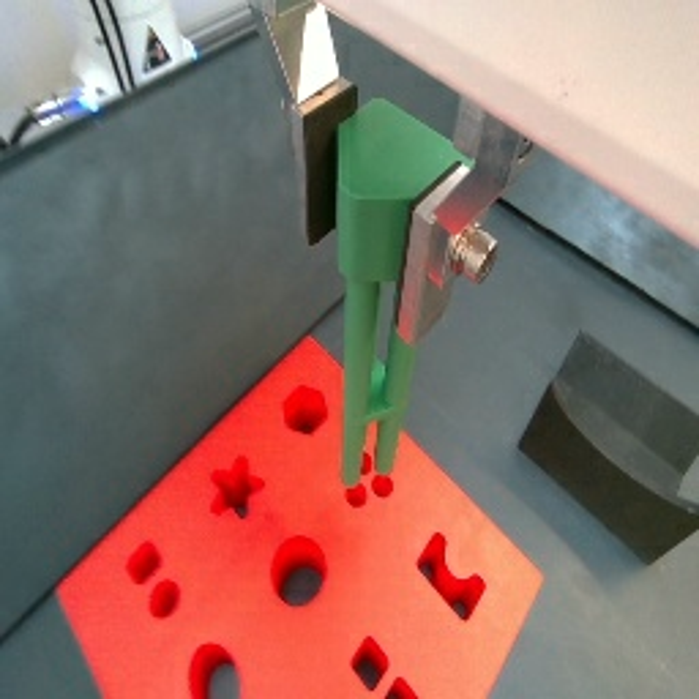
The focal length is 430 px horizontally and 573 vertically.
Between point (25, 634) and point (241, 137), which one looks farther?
point (241, 137)

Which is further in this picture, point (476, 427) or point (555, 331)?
point (555, 331)

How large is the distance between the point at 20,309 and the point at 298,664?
272 mm

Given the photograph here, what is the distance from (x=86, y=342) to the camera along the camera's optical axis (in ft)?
1.091

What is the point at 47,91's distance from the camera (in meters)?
0.767

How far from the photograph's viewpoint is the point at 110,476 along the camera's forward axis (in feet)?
1.130

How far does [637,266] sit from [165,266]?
497mm

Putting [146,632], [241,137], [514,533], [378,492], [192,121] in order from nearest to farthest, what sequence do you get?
[146,632]
[378,492]
[514,533]
[192,121]
[241,137]

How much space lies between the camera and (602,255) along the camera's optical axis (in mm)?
493

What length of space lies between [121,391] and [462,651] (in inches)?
11.52

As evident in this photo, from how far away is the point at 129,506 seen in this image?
0.353 metres

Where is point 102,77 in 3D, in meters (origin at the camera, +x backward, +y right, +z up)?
(-0.506, -0.285, 0.246)

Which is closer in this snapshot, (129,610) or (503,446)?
(129,610)

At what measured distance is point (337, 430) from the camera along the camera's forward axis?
0.338 m

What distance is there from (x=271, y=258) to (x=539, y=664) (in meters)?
0.338

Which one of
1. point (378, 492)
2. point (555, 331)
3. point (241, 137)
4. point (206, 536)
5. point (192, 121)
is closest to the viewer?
point (206, 536)

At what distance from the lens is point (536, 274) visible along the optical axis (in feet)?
1.632

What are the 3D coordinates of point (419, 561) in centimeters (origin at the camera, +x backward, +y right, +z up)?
(-29.8, 5.4, -10.9)

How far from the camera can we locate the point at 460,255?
0.109m

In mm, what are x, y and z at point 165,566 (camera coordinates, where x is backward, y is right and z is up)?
(-287, -119, -109)

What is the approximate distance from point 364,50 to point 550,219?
268mm

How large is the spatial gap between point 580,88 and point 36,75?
3.136ft

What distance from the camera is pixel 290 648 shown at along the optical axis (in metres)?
0.265
